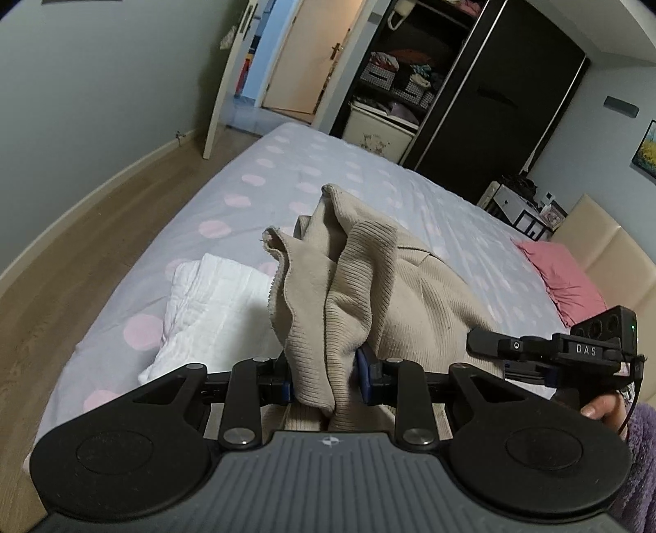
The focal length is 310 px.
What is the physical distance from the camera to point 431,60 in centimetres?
223.7

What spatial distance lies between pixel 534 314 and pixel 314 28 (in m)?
3.516

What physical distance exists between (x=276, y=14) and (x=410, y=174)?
2.811 meters

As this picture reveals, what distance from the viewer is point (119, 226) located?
1.130 m

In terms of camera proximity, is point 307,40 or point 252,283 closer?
point 252,283

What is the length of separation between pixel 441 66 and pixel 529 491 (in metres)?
3.096

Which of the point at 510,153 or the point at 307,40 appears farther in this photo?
the point at 307,40

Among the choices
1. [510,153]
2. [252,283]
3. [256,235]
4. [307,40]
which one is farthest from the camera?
[307,40]

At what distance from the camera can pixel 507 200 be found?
2050 mm

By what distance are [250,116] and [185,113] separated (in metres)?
1.401

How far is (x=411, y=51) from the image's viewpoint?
223.0 centimetres

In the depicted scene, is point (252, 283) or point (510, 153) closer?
point (252, 283)

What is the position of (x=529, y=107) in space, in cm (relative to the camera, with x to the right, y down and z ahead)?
(176.5, -148.3, 197.6)

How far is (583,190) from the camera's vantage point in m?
1.664

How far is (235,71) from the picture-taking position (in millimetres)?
1690

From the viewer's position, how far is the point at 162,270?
0.481m

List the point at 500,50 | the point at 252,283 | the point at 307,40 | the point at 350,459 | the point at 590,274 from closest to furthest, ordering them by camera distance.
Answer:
1. the point at 350,459
2. the point at 252,283
3. the point at 590,274
4. the point at 500,50
5. the point at 307,40

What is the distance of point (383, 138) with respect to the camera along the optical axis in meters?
2.493

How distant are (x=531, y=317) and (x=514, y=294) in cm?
11.8

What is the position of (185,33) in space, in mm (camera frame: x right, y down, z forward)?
(-782, -1318, 1141)

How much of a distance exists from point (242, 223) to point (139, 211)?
0.929 metres

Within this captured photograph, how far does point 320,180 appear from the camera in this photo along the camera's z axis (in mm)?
1039

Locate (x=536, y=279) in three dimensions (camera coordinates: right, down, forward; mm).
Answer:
(1027, 17, 1281)
